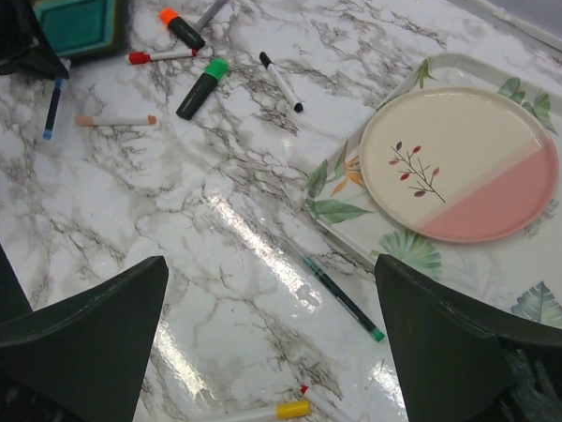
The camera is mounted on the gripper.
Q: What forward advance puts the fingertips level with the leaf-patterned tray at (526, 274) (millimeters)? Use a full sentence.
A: Along where the gripper points, the separation between its tips and the leaf-patterned tray is 105 millimetres.
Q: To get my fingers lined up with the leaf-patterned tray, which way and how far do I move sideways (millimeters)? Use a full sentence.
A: Relative to the jaws, the side-to-side position of the leaf-patterned tray is 247 millimetres right.
